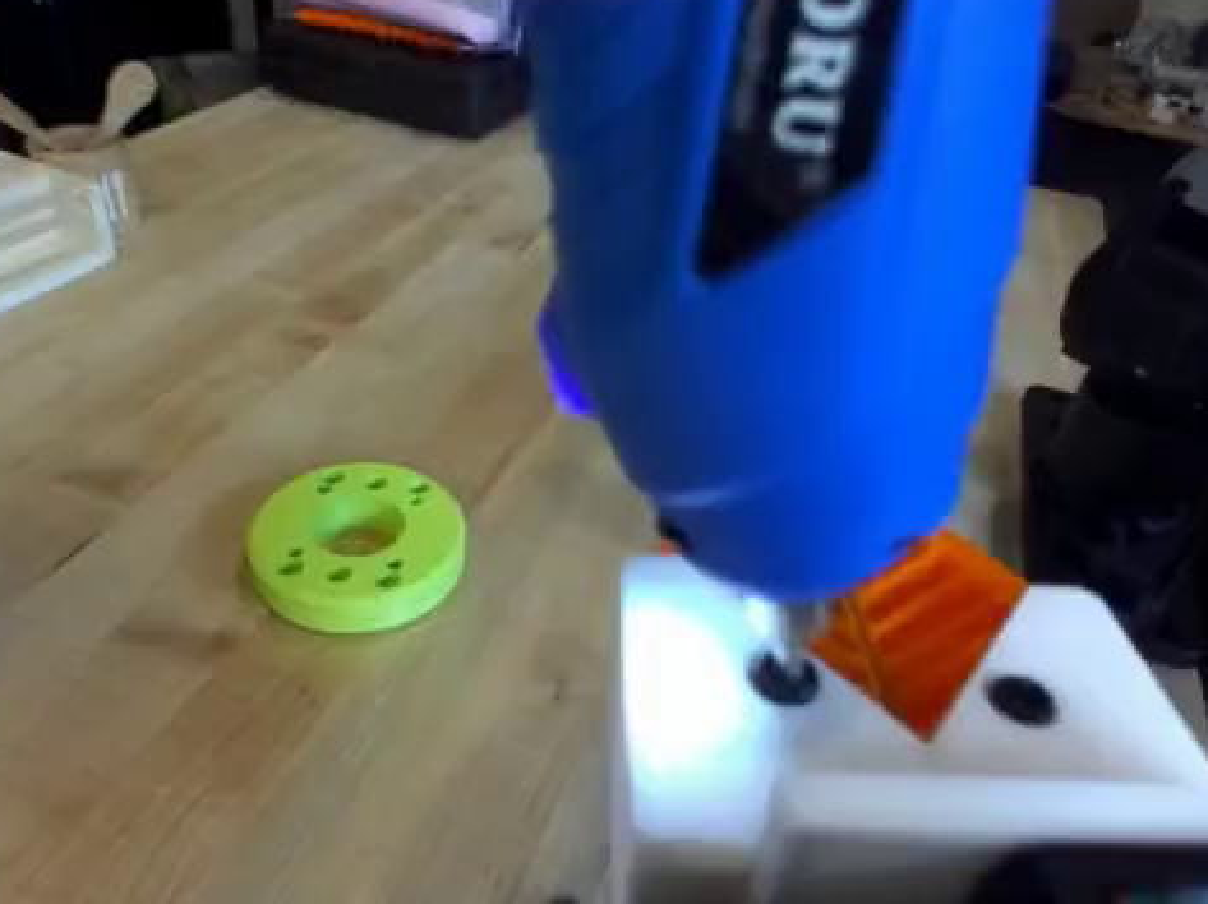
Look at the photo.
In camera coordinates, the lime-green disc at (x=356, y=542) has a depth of 40.2 centimeters.
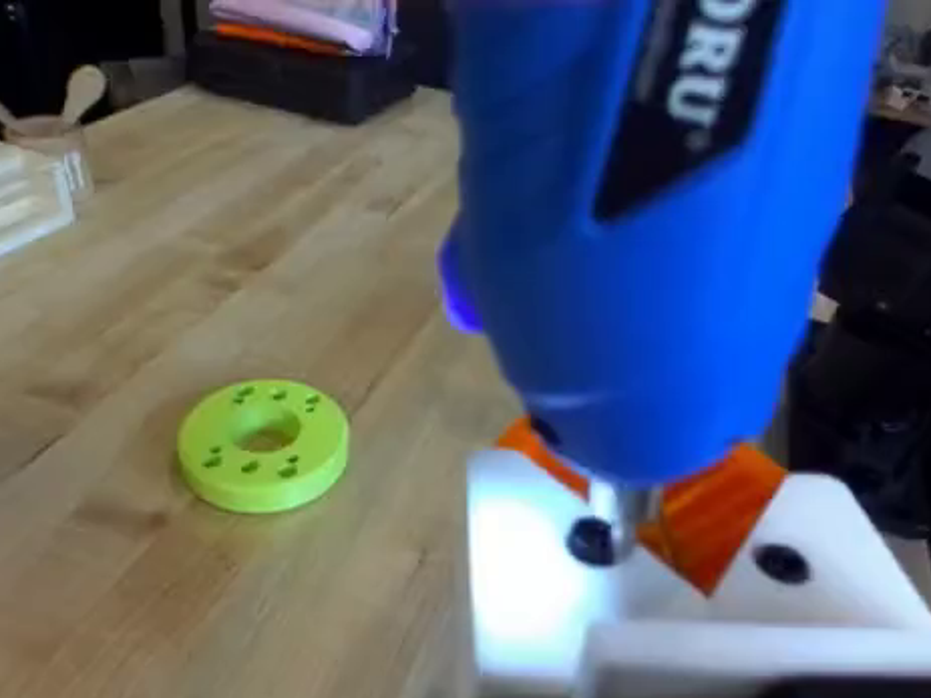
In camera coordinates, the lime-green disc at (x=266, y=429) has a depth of 40.7 centimeters.
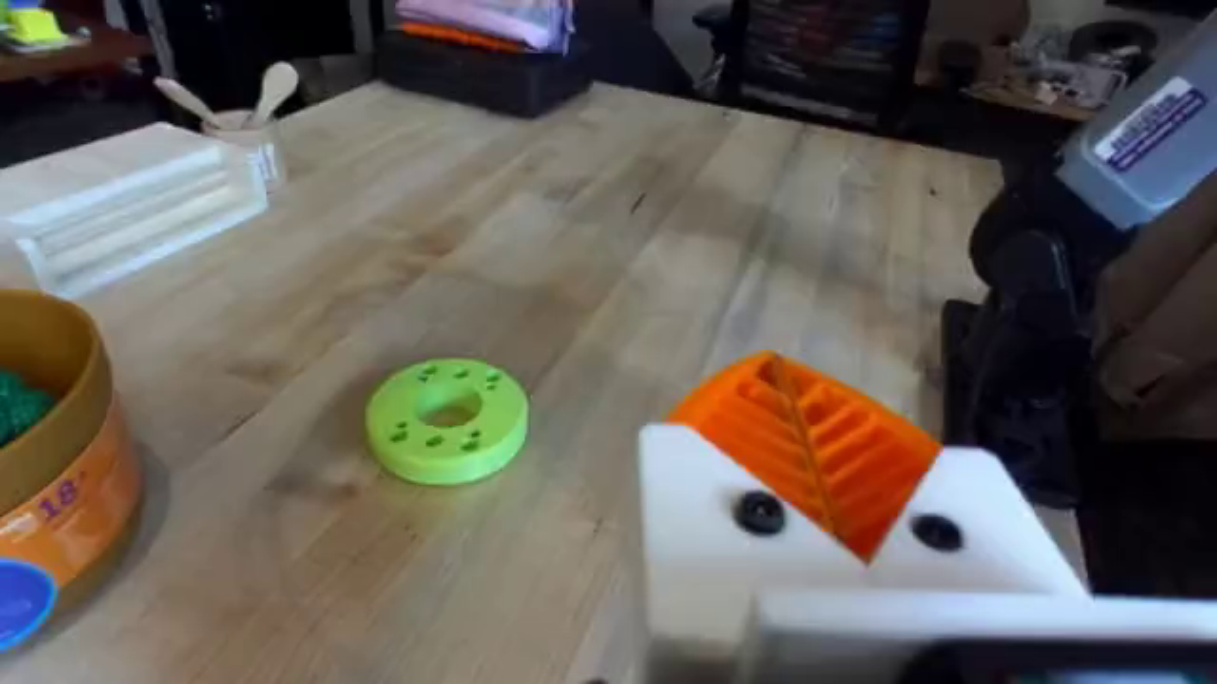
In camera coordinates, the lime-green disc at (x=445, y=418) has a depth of 40.3 centimeters.
